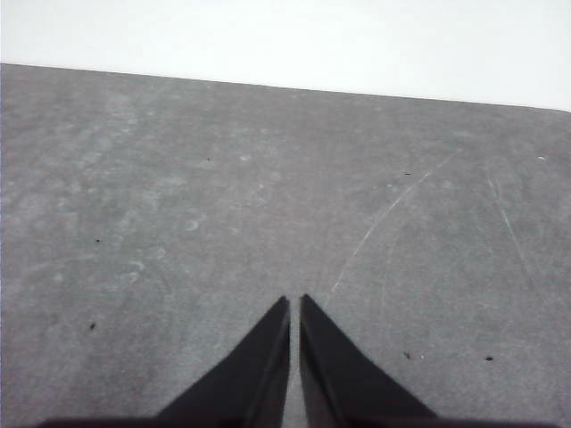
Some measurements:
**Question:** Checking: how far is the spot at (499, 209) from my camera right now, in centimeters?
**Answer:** Approximately 40.6 cm

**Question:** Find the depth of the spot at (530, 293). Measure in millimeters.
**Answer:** Approximately 308 mm

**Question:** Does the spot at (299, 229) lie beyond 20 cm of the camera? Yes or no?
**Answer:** Yes

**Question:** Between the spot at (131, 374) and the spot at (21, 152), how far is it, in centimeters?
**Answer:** Approximately 31.4 cm

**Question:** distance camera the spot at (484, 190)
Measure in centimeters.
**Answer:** Approximately 43.8 cm

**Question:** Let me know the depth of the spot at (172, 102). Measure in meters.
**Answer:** Approximately 0.575 m

